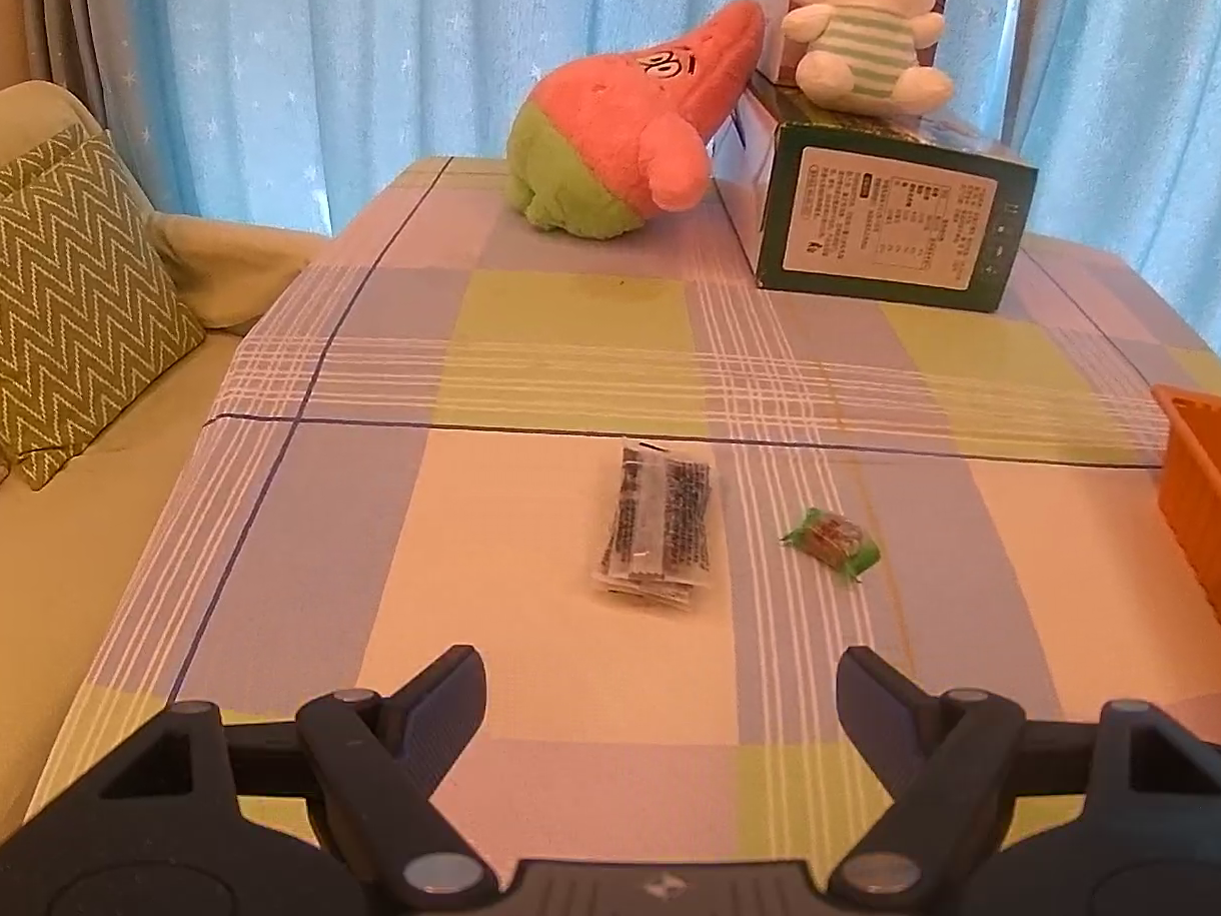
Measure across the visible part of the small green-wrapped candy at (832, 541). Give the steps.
Real size ≈ 4.1 cm
Endpoints: (799, 522), (874, 564)
Apparent size = √((874 - 799)² + (564 - 522)²) = 86 px
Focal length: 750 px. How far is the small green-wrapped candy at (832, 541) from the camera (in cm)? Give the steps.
Distance = focal length · real size / apparent size = 750 · 4.1 / 86 = 35.8 cm
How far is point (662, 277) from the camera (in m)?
0.519
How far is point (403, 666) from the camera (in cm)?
27.1
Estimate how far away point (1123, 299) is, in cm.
62.9
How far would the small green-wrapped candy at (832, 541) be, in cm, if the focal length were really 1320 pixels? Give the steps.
Distance = focal length · real size / apparent size = 1320 · 4.1 / 86 = 62.9 cm
